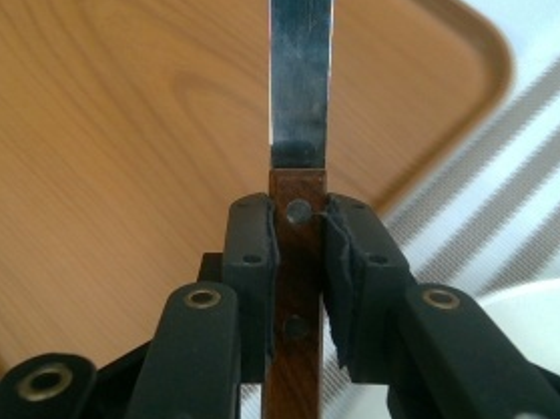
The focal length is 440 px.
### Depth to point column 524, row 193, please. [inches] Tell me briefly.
Approximately 7.6 inches.

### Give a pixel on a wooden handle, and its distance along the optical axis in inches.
column 296, row 311, 3.8 inches

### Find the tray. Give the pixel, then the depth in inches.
column 39, row 131, 7.9 inches

